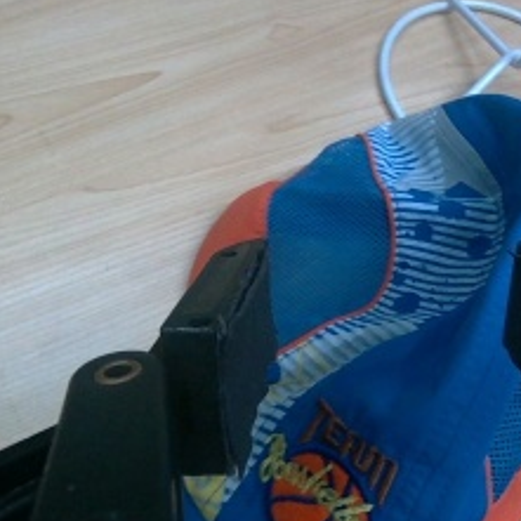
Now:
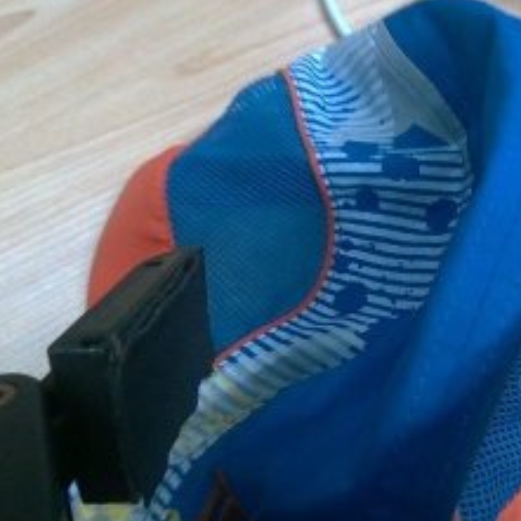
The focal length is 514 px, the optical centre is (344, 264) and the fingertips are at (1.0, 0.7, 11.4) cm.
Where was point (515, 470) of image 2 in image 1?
out of view
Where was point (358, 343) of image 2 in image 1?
[416, 330]
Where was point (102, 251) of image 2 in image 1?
[201, 256]
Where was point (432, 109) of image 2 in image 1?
[475, 171]
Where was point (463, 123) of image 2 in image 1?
[499, 182]
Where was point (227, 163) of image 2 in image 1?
[319, 195]
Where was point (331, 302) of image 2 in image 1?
[391, 305]
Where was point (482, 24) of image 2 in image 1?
[519, 115]
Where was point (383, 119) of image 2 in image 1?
[436, 176]
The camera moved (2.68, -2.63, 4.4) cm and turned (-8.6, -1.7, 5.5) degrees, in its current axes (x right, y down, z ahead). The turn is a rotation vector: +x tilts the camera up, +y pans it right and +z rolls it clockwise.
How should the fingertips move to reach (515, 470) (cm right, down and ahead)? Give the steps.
Same point in image 1: out of view, so can't triangulate
Depth: about 12.6 cm
Right of the camera = (x - centre x) * depth / focal length = (515 - 344) * 12.6 / 514 = 4.2 cm
Down from the camera = (y - centre y) * depth / focal length = (470 - 264) * 12.6 / 514 = 5.0 cm
Offset = (right, down, depth) - fingertips = (4.2, 5.0, 12.6) - (1.0, 0.7, 11.4) = (3.2, 4.3, 1.2) cm
Between the fingers? no
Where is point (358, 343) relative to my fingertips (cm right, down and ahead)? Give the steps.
Same point in image 1: (416, 330)
Lens distortion: small
With the camera's turn undone = (416, 330) rotated by (8.6, 1.7, -5.5) degrees = (433, 245)
Parallax in y = 245 - 343 = -98 px
Pixels from centre = 245 - 264 = -19 px
Depth = (focal length * move down - pixels from centre * move ahead) / parallax = (514 * (-2.63) - (-19) * 4.4) / (-98) = (-1351.82 - (-83.6)) / (-98) = -1268.22 / (-98) = 12.9 cm
Right of the camera = (x - centre x) * depth / focal length = (358 - 344) * 12.9 / 514 = 0.4 cm
Down from the camera = (y - centre y) * depth / focal length = (343 - 264) * 12.9 / 514 = 2.0 cm
Offset = (right, down, depth) - fingertips = (0.4, 2.0, 12.9) - (1.0, 0.7, 11.4) = (-0.6, 1.3, 1.5) cm
Between the fingers? maybe
